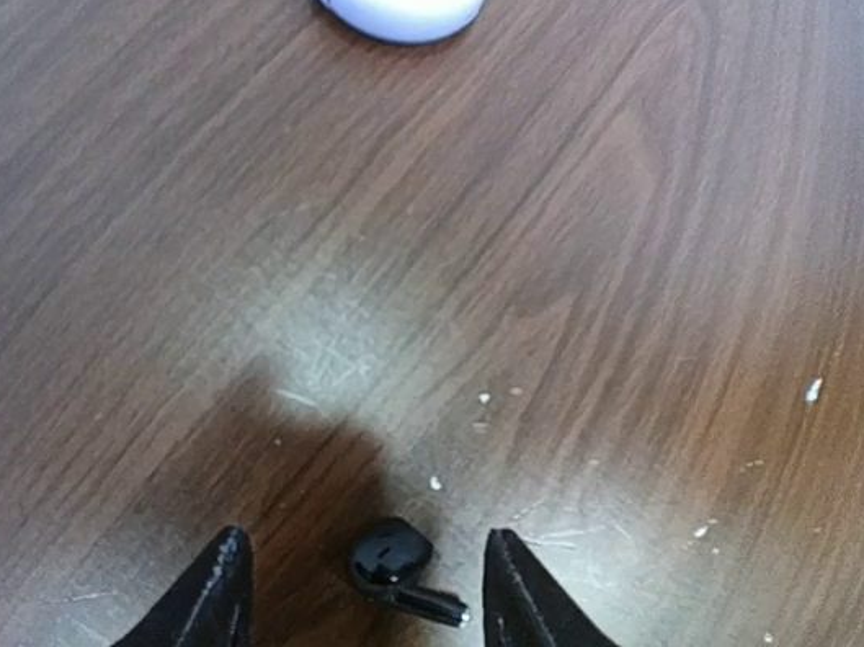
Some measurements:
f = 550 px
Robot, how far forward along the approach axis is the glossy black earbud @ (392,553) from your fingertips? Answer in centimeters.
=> 0.7
